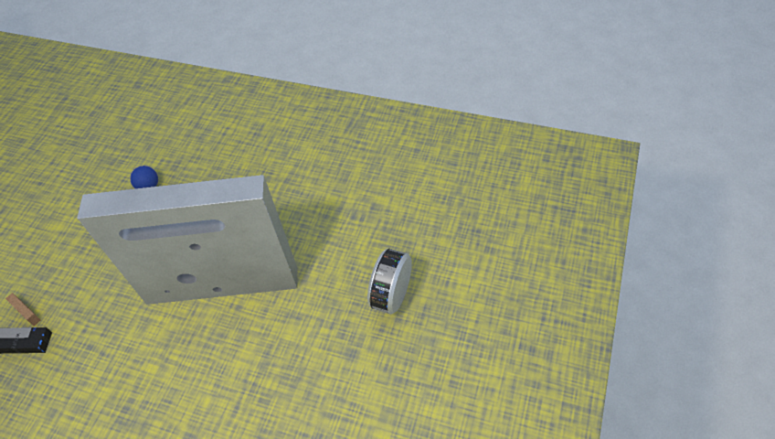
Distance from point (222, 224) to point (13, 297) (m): 0.372
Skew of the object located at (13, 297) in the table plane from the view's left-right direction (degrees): 39
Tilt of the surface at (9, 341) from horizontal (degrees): 0
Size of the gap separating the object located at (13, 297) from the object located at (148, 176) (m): 0.231
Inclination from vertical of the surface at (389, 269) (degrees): 83
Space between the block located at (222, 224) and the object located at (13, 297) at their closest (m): 0.152
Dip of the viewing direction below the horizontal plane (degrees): 54
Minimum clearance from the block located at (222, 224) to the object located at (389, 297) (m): 0.117
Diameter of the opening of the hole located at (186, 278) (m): 0.026
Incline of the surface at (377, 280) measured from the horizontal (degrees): 32
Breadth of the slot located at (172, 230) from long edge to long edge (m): 0.026
